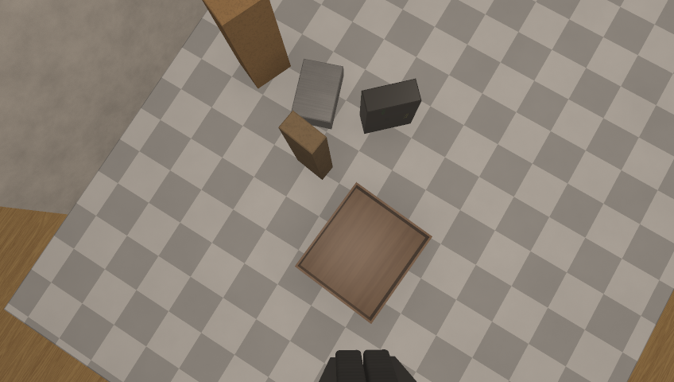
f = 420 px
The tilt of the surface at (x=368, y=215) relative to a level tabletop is 0°.
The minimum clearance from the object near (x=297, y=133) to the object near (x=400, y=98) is 4.4 cm.
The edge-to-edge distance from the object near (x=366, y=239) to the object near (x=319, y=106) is 6.0 cm.
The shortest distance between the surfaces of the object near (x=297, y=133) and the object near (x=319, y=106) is 2.2 cm.
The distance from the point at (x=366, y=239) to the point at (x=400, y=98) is 13.2 cm.
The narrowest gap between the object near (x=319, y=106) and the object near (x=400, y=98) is 2.3 cm.
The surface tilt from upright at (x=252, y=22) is 0°.
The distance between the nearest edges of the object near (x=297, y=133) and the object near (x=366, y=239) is 2.8 cm.
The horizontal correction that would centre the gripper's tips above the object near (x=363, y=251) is 3.6 cm.
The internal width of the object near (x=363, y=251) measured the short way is 7.9 cm.
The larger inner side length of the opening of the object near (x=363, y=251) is 8.9 cm.
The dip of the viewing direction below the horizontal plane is 82°.
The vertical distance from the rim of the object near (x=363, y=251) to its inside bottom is 2.1 cm.
